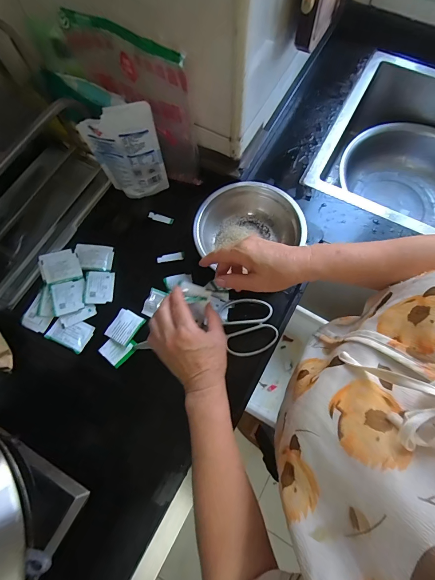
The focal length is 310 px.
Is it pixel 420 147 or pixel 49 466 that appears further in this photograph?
pixel 420 147

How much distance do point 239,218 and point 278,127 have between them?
0.717 ft

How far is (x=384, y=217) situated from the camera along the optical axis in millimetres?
587

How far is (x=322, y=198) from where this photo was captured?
60.1cm

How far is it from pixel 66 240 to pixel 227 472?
0.465 m

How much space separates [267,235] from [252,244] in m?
0.197

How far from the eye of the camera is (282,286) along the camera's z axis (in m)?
0.388

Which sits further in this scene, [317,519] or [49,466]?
[49,466]

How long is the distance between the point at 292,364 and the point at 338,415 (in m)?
0.427

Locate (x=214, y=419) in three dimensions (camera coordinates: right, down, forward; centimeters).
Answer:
(-0.3, 15.6, 37.6)

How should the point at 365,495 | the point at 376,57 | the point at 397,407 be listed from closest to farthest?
the point at 365,495
the point at 397,407
the point at 376,57

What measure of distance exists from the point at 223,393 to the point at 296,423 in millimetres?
129

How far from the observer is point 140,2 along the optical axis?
42.3 cm

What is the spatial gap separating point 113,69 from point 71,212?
0.811 ft

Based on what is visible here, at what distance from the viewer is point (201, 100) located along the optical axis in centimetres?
47.5

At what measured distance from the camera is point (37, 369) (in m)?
0.532

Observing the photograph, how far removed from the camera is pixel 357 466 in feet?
0.706

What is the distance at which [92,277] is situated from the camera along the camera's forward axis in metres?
0.553

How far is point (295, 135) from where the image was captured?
0.646 meters

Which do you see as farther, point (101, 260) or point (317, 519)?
point (101, 260)

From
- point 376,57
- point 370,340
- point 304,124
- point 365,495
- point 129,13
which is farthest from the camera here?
point 376,57

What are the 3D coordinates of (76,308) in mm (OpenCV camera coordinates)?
(-239, 31, 530)

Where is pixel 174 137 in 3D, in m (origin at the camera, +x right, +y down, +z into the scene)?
(-0.072, -0.253, 0.520)
